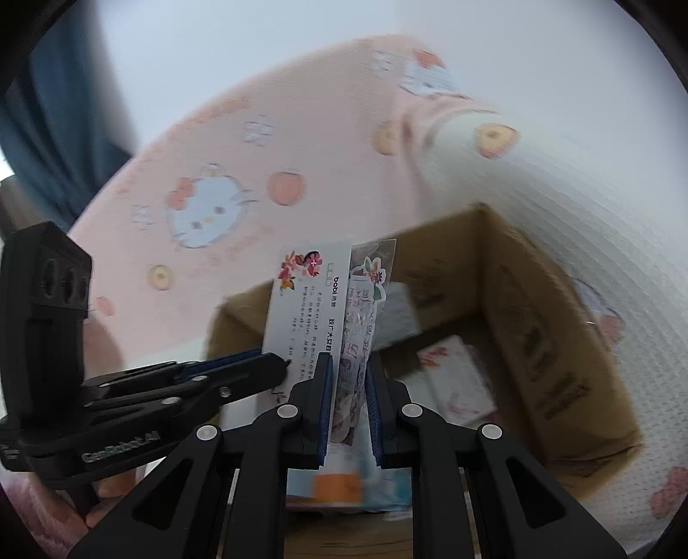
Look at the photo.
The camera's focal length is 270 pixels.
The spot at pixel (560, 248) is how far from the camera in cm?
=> 17.0
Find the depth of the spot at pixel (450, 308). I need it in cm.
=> 29.5
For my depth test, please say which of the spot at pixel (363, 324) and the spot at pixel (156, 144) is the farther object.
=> spot at pixel (156, 144)
